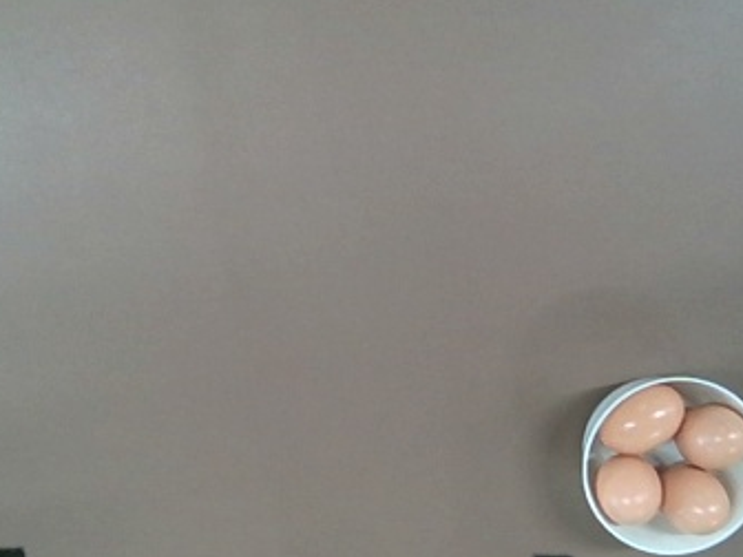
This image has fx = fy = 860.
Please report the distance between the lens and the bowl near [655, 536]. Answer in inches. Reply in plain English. The bowl near [655, 536] appears at a camera distance of 21.8 in.
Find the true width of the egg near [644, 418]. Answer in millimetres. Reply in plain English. To grasp the egg near [644, 418], the gripper must open about 35 mm.
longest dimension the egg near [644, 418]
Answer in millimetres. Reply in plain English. Taking its longest dimension, the egg near [644, 418] measures about 57 mm.
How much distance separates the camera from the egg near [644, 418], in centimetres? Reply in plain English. The egg near [644, 418] has a depth from the camera of 54.7 cm.
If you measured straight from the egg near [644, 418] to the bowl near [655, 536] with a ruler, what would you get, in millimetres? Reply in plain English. In the real scene, the egg near [644, 418] and the bowl near [655, 536] are separated by 79 mm, point to point.
